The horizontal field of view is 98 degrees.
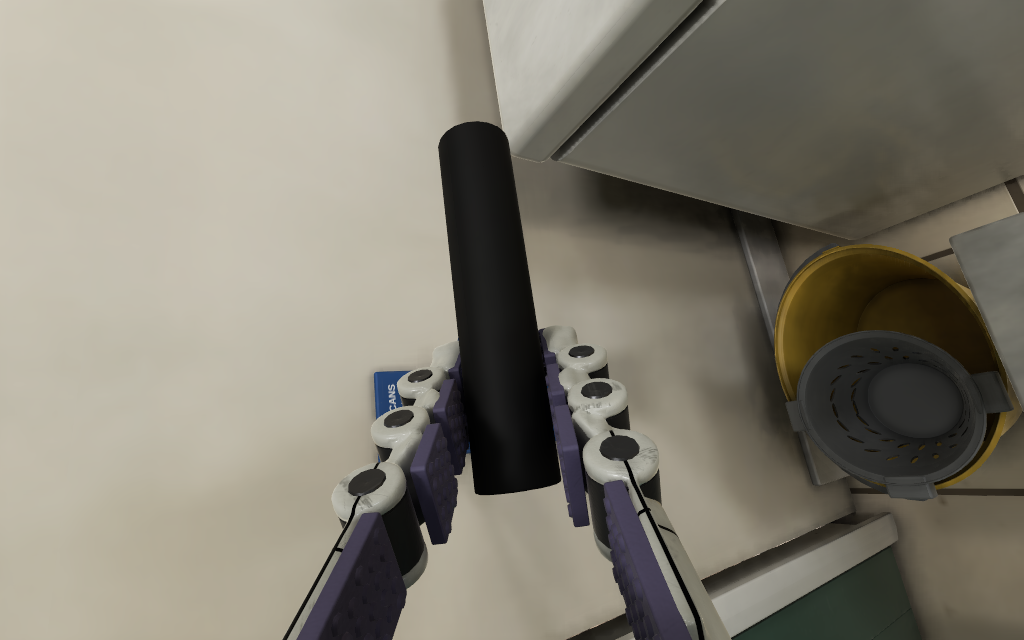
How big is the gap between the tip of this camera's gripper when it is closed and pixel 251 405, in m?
0.38

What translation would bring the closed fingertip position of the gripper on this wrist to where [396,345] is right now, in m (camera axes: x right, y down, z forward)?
(-0.133, 0.008, 0.372)

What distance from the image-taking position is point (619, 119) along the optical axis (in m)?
0.45

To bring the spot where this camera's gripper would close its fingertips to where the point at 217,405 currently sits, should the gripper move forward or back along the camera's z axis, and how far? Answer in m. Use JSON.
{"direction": "forward", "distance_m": 0.266}

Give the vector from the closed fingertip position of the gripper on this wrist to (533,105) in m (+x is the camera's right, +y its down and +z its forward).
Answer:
(0.023, -0.231, 0.288)

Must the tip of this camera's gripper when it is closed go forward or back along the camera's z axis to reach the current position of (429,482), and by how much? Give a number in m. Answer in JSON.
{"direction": "back", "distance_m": 0.050}

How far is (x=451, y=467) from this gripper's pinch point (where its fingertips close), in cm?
4.0

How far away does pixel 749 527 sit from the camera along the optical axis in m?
0.73

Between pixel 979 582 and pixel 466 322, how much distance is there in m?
1.12

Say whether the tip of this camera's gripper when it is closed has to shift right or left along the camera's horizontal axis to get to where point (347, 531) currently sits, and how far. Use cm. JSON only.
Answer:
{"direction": "left", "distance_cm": 2.9}

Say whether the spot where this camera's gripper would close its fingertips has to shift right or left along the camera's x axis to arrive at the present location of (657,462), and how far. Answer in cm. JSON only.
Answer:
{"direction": "right", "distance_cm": 3.0}

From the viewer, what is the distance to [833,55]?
0.41m

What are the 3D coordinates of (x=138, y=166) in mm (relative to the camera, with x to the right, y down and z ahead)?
(-367, -151, 440)

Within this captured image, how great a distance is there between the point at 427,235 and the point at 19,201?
14.66 inches

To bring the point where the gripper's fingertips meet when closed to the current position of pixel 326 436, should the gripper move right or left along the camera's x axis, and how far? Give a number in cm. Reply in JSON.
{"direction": "left", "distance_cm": 18.6}

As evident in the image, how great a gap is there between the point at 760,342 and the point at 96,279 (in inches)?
40.41

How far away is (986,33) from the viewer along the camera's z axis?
0.41m

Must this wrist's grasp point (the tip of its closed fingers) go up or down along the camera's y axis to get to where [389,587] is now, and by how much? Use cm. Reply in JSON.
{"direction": "down", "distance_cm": 2.9}

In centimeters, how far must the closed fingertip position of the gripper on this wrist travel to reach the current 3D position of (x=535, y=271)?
52.5

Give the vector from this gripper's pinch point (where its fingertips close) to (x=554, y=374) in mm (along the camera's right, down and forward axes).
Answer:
(14, -7, -22)
